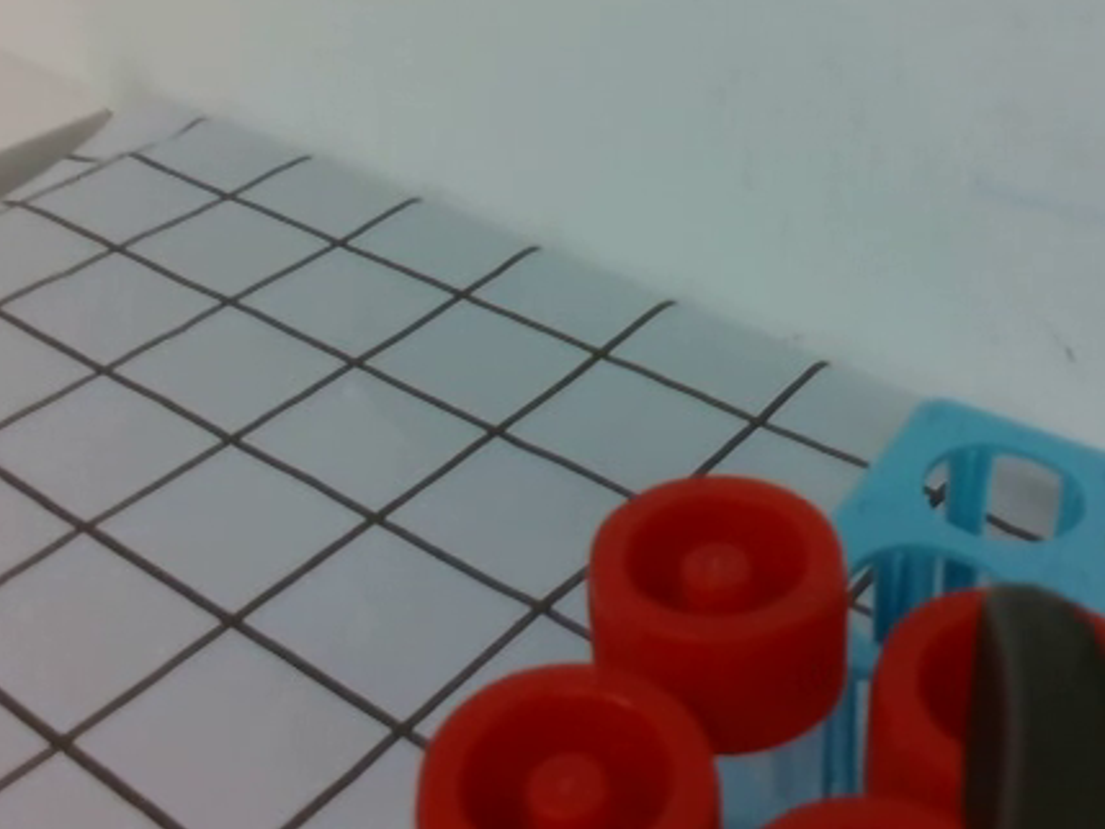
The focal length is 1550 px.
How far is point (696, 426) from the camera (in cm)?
37.1
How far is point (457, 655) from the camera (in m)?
0.308
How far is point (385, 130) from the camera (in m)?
0.464
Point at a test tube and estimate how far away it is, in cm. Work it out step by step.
Pixel: (575, 765)
Opposite edges: (421, 767), (712, 767)
Span in the image = 712 - 421 = 291 px
Real span ≈ 2.9 cm
Depth = focal length * real span / span in the image = 1550 * 2.9 / 291 = 15.4 cm
